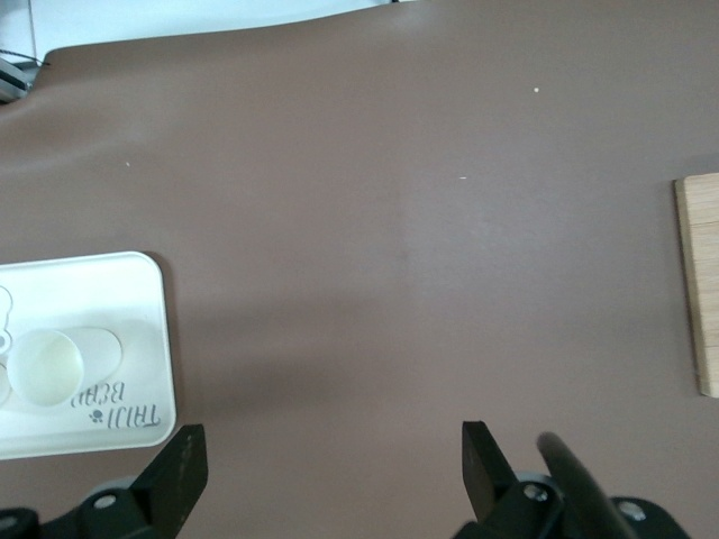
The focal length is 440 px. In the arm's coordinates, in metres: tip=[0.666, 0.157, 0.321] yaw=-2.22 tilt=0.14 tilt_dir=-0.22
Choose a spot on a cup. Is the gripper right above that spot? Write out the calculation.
Cup: at (53, 364)
Going straight down, the gripper lands at: (367, 329)
Offset right in the image ~ -0.321 m
Offset up in the image ~ -0.029 m
Image right, in the arm's axes = (cos(yaw), sin(yaw)) = (cos(-2.22), sin(-2.22)) = (-0.605, -0.797)
Image up, in the arm's axes = (-sin(yaw), cos(yaw)) = (0.797, -0.605)
Move = offset right * image right + offset up * image up = -0.321 * (-0.605, -0.797) + (-0.029) * (0.797, -0.605) = (0.171, 0.273) m
Goal = tip + move = (0.666, 0.157) + (0.171, 0.273) = (0.837, 0.430) m
Length of the move = sqrt(0.171**2 + 0.273**2) = 0.322 m
Lined up (within 0.02 m)? 0.322 >= 0.02, so no
